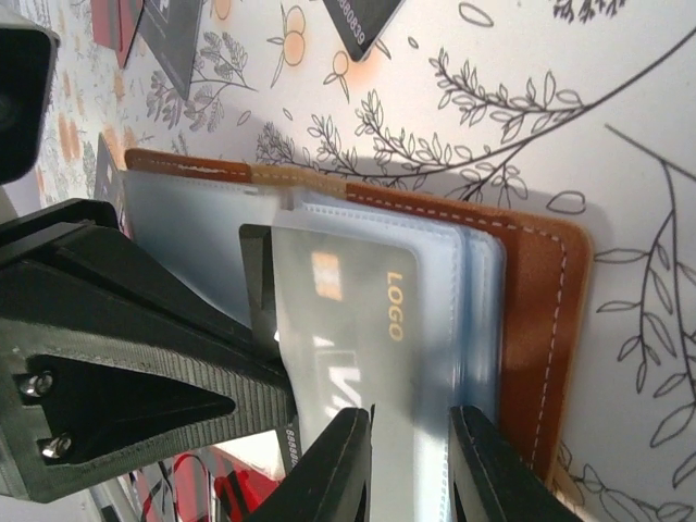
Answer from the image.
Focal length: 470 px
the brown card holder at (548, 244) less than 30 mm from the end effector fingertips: Nope.
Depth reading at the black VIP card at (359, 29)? 108 mm.
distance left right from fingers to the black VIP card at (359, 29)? 14 mm left.
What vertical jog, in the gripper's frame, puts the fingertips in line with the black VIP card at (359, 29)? 75 mm up.
